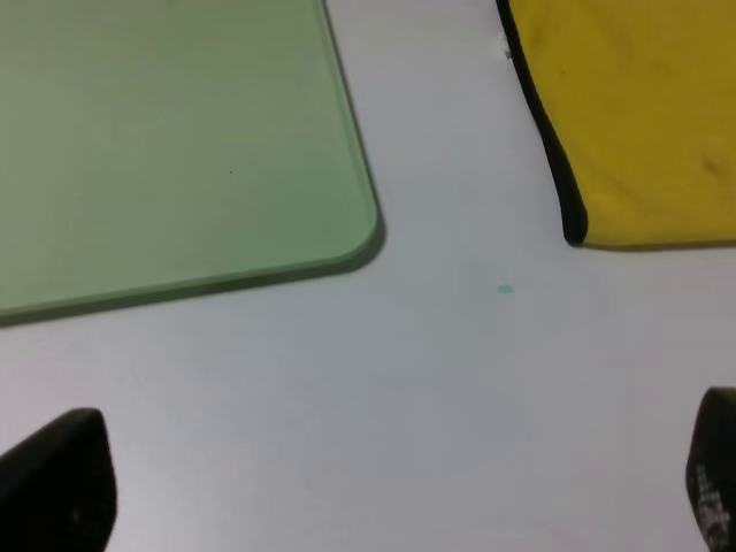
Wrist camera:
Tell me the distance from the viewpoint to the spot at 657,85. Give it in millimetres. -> 512mm.
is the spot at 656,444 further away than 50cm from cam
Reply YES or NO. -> NO
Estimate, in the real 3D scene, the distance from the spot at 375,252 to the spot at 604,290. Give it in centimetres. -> 14.0cm or so.
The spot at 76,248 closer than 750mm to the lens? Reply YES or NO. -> YES
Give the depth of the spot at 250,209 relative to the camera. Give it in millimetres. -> Its depth is about 451mm.
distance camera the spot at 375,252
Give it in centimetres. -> Estimated at 43.6cm.
